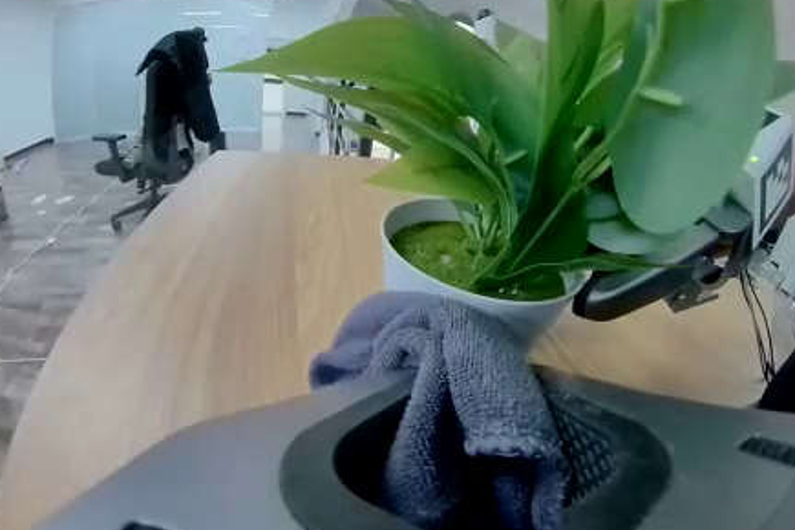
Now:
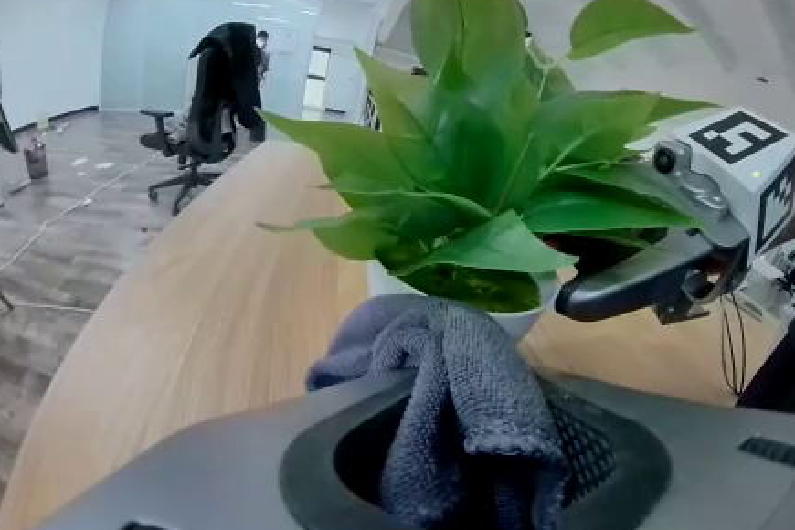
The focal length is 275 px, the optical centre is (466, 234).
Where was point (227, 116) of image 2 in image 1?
[182, 131]
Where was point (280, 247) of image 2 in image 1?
[227, 276]
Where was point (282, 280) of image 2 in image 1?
[230, 319]
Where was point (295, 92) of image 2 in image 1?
[253, 99]
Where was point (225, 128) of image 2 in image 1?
[181, 144]
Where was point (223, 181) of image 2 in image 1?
[166, 204]
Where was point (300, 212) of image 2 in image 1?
[251, 230]
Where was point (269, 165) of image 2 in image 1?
[218, 178]
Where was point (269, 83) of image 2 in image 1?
[225, 92]
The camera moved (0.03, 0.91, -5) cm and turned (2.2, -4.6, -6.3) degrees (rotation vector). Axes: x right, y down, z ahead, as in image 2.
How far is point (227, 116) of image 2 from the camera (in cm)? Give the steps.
Match in image 1: (182, 131)
Lens distortion: too large to triangulate
Depth by eye ≈ 132.2 cm
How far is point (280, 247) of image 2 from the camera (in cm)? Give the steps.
Match in image 1: (227, 276)
Lens distortion: too large to triangulate
Depth by eye ≈ 26.7 cm
